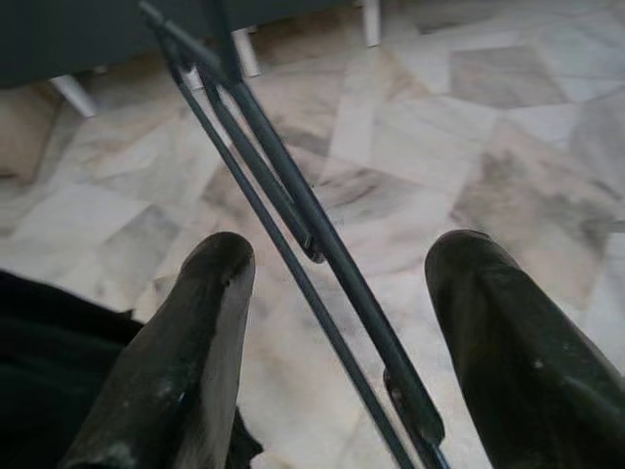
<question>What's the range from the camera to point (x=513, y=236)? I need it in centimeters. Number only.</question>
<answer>84.4</answer>
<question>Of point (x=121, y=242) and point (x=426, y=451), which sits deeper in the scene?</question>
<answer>point (x=121, y=242)</answer>
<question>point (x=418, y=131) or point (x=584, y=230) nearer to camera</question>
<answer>point (x=584, y=230)</answer>
